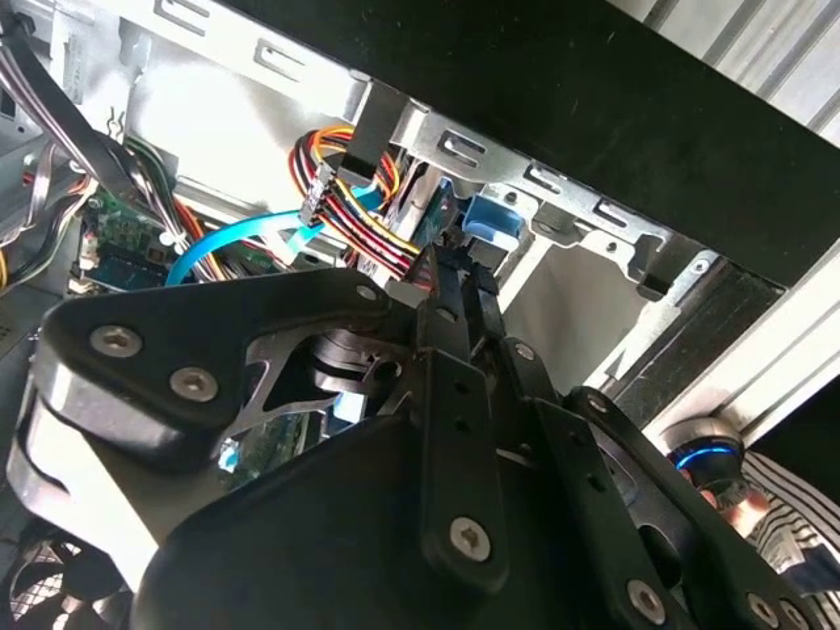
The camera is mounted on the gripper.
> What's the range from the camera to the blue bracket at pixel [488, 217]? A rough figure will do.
approx. 6 in
